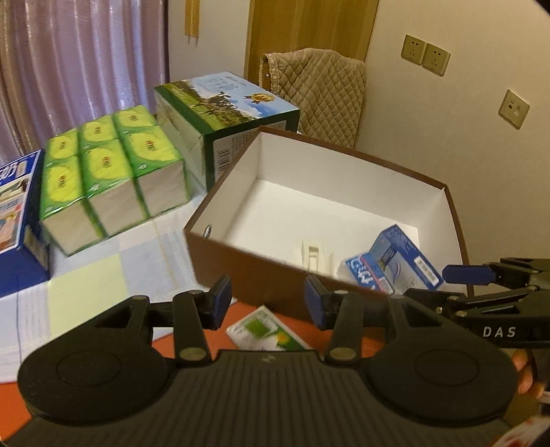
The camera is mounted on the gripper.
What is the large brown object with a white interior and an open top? A cardboard box
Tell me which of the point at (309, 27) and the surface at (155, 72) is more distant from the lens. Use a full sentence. Between the point at (309, 27) and the surface at (155, 72), the one lying at greater depth is the surface at (155, 72).
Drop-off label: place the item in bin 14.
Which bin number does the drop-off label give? The label gives bin 14.
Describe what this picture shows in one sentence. An open brown cardboard box with a white inside holds a few small items, with patterned packages around it and black gripper parts in the foreground.
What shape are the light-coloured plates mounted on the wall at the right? Square
